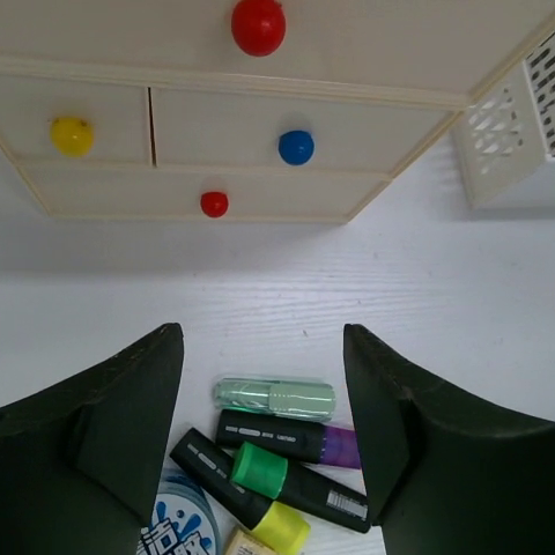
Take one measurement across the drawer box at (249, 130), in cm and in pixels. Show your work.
Real size ≈ 14.2 cm
Endpoints: (154, 127), (424, 136)
Size in pixels = √((424 − 154)² + (136 − 127)²) = 270 px
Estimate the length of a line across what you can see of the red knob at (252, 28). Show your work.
Real size ≈ 1.8 cm
Endpoints: (231, 28), (285, 28)
Size in pixels = 285 − 231 = 54 px
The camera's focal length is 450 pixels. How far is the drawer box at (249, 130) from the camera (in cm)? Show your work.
Distance from the camera = focal length × real size ÷ size in pixels = 450 × 14.2 ÷ 270 = 23.7 cm
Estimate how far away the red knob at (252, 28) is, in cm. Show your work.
Distance from the camera = focal length × real size ÷ size in pixels = 450 × 1.8 ÷ 54 = 15.0 cm
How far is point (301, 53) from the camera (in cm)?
17.7
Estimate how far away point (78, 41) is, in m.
0.163
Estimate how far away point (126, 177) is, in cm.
26.8
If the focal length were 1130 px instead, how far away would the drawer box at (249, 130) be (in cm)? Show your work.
Distance from the camera = focal length × real size ÷ size in pixels = 1130 × 14.2 ÷ 270 = 59.4 cm
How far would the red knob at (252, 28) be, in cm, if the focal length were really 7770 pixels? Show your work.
Distance from the camera = focal length × real size ÷ size in pixels = 7770 × 1.8 ÷ 54 = 259.0 cm
